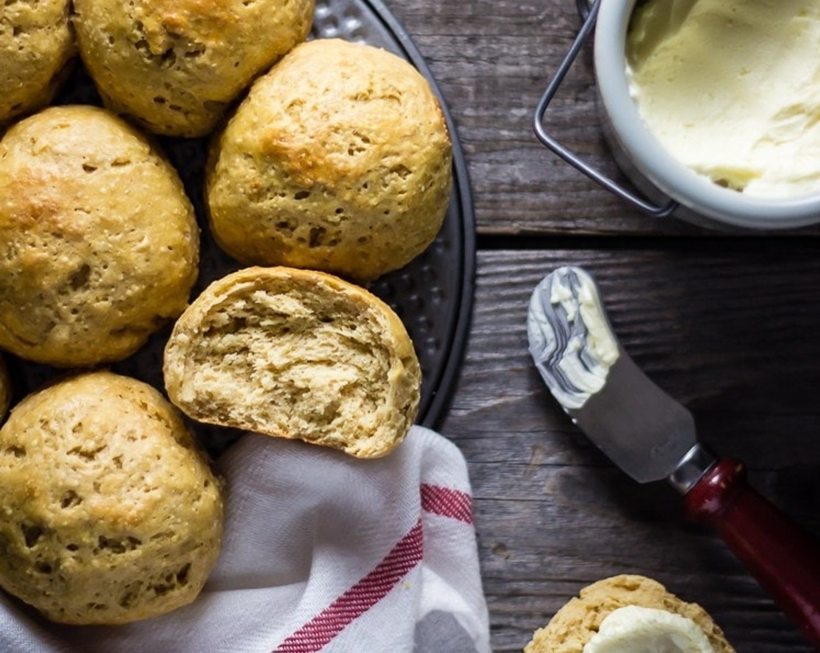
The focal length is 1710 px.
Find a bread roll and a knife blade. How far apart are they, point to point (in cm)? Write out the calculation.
Bread roll: pixel (296, 361), depth: about 48.7 cm
Knife blade: pixel (617, 387), depth: about 52.4 cm
Gap in the image plane: about 9.6 cm
Depth gap = 52.4 - 48.7 = 3.7 cm
Distance = sqrt(gap in the image plane^2 + depth gap^2) = sqrt(9.6^2 + 3.7^2) = 10.3 cm
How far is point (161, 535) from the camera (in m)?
0.476
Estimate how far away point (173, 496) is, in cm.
47.6
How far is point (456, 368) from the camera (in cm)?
52.9
